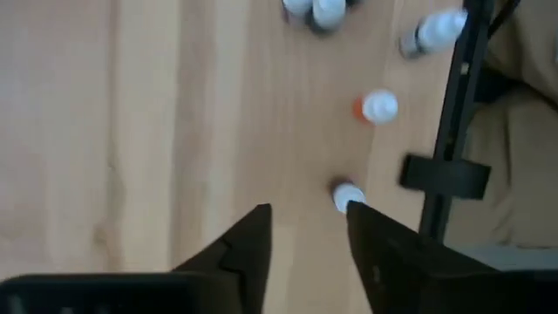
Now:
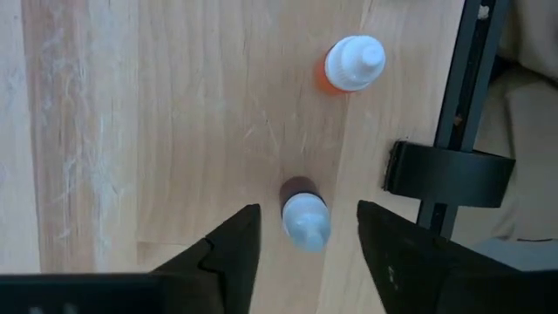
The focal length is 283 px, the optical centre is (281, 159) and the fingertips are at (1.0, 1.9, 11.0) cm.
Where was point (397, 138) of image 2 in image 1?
[407, 152]
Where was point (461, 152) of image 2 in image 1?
[452, 162]
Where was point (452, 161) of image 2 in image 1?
[444, 168]
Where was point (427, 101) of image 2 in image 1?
[428, 127]
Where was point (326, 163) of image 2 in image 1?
[360, 167]
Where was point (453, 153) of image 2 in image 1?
[446, 163]
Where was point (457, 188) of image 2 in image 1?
[449, 184]
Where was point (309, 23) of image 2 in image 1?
[349, 79]
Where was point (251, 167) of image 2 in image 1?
[310, 167]
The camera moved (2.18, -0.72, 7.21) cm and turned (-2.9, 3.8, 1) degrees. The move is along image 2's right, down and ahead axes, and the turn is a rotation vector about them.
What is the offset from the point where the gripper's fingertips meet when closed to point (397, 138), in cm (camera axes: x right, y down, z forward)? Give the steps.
In image 1: (407, 152)
Lens distortion: small, but the parallax is too slight for a reliable depth
Estimated depth ≈ 13.3 cm
Right of the camera = (x - centre x) × depth / focal length = (397 - 281) × 13.3 / 283 = 5.5 cm
Down from the camera = (y - centre y) × depth / focal length = (138 - 159) × 13.3 / 283 = -1.0 cm
From the fingertips = (right, down, depth) - fingertips = (5.5, -1.0, 13.3) - (1.0, 1.9, 11.0) = (4.5, -2.9, 2.3) cm
If I closed now, would that point be between the fingertips? no
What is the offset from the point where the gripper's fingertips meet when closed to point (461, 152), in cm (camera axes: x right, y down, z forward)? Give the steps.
In image 1: (452, 162)
Lens distortion: small
Without the rotation = (452, 162) rotated by (2.9, -3.8, -1) degrees = (427, 145)
Disparity in x = 427 - 461 = -34 px
Pixels from centre = 427 - 281 = 146 px
Depth = (focal length × move right - pixels from centre × move ahead) / disparity = (283 × 2.18 - 146 × 7.21) / (-34) = (616.94 - 1052.66) / (-34) = -435.72 / (-34) = 12.8 cm
Right of the camera = (x - centre x) × depth / focal length = (461 - 281) × 12.8 / 283 = 8.1 cm
Down from the camera = (y - centre y) × depth / focal length = (152 - 159) × 12.8 / 283 = -0.3 cm
From the fingertips = (right, down, depth) - fingertips = (8.1, -0.3, 12.8) - (1.0, 1.9, 11.0) = (7.1, -2.2, 1.8) cm
If I closed now, would that point be between the fingertips? no
